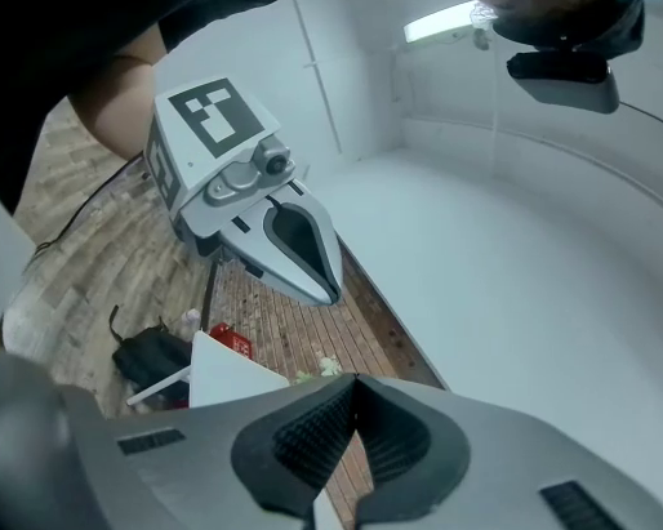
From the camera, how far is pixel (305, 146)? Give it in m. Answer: About 2.24 m
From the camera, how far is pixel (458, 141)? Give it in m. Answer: About 1.57 m
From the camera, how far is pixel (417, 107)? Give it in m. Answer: About 1.89 m
